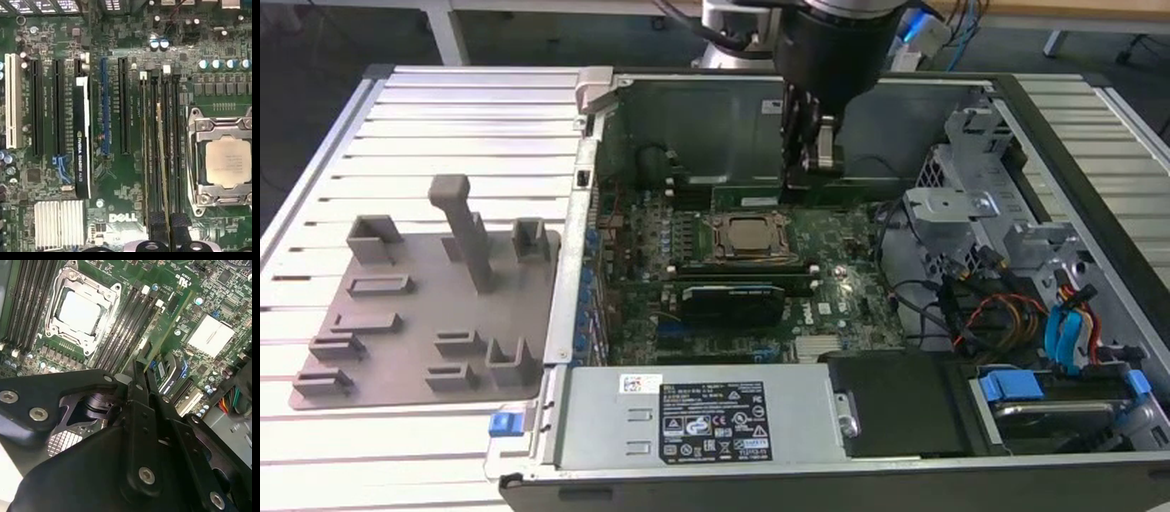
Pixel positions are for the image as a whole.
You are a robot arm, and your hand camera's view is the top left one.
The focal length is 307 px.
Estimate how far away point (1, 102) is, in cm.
28.4
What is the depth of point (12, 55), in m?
0.272
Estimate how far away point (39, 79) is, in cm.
28.5
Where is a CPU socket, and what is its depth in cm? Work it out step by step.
Pixel: (226, 160)
Edges: (226, 117), (229, 205)
Size in the image = sqrt((229 - 226)^2 + (205 - 117)^2) = 88 px
Real size: about 8.3 cm
Distance from the camera = focal length * real size / size in the image = 307 * 8.3 / 88 = 29.0 cm
